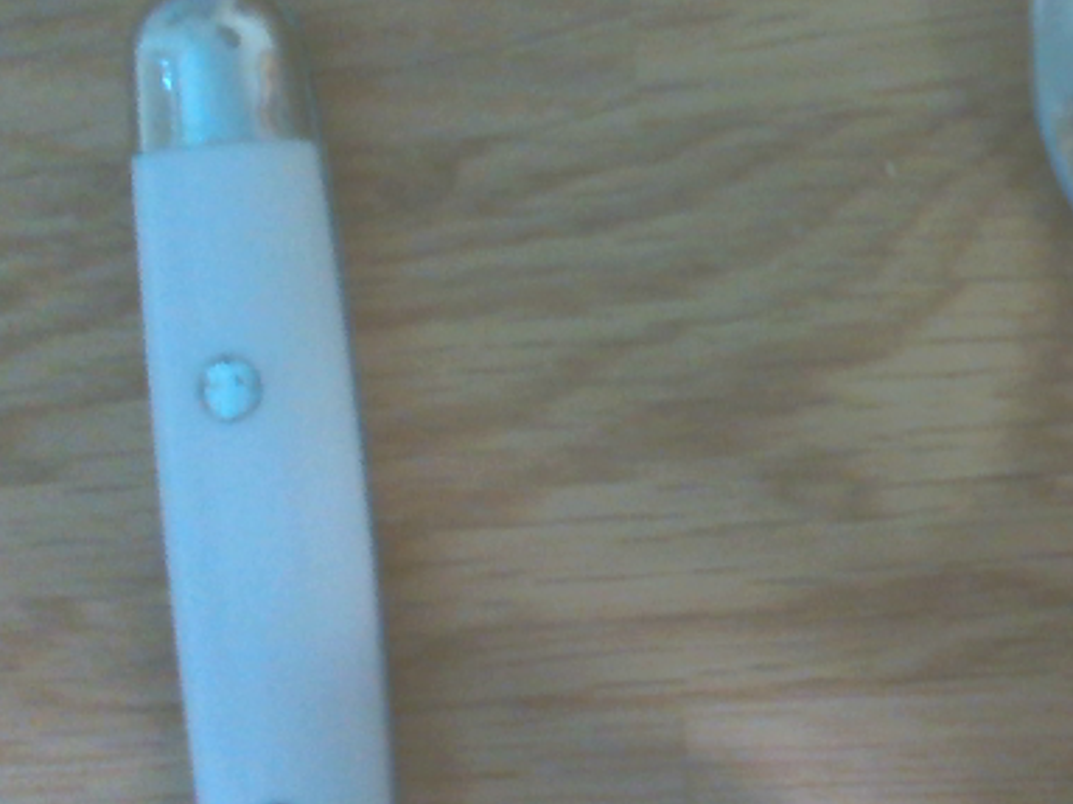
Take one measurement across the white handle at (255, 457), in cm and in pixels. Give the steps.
Actual span: about 1.6 cm
Endpoints: (157, 469), (360, 446)
Span in pixels = sqrt((360 - 157)^2 + (469 - 446)^2) = 204 px
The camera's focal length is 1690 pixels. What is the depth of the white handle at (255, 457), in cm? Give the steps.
Depth = focal length * actual span / span in pixels = 1690 * 1.6 / 204 = 13.3 cm
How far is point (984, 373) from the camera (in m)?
0.149
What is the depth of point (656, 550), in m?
0.148
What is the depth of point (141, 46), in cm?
13.8
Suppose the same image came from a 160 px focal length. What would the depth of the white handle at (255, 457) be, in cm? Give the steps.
Depth = focal length * actual span / span in pixels = 160 * 1.6 / 204 = 1.3 cm
